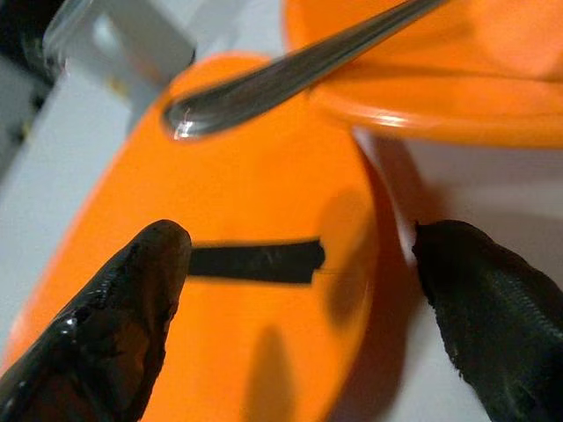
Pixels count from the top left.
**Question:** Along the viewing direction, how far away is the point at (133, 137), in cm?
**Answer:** Approx. 23.7 cm.

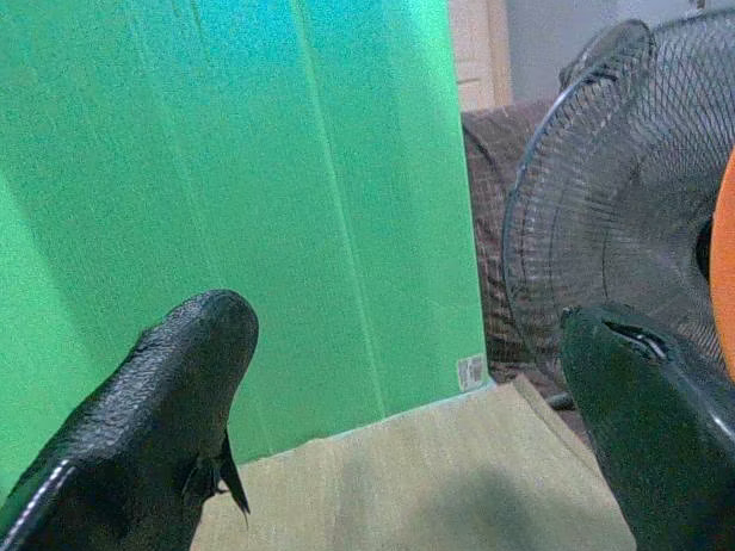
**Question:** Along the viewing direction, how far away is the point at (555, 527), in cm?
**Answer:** Approx. 24.8 cm.

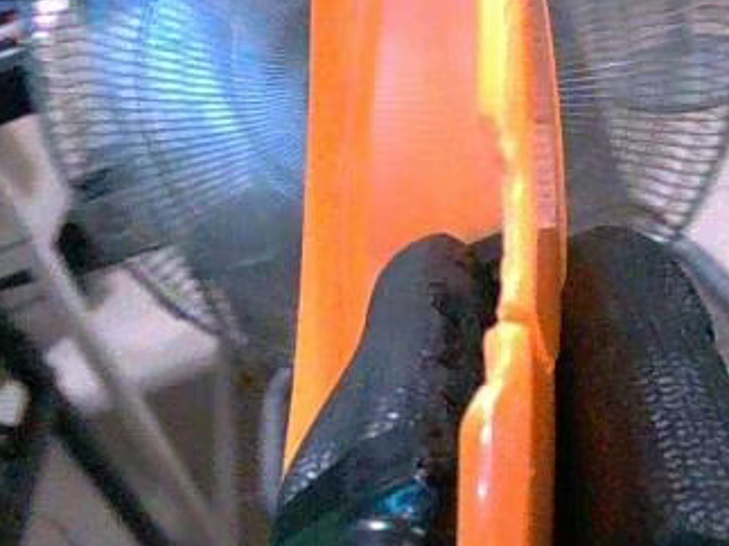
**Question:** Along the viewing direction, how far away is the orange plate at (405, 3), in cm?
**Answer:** Approx. 16.4 cm.

